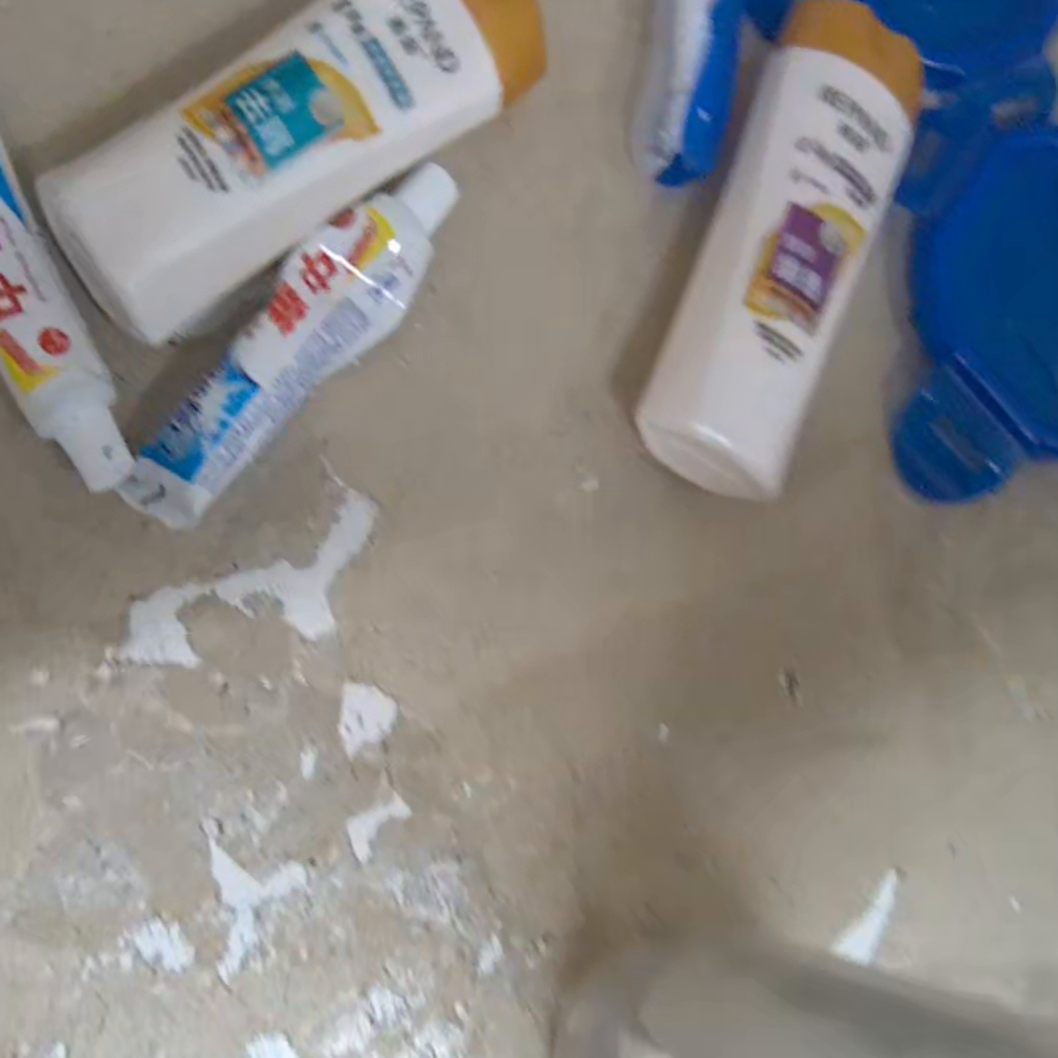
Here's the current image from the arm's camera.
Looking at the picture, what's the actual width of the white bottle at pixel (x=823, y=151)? approximately 4cm
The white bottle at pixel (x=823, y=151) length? approximately 12cm
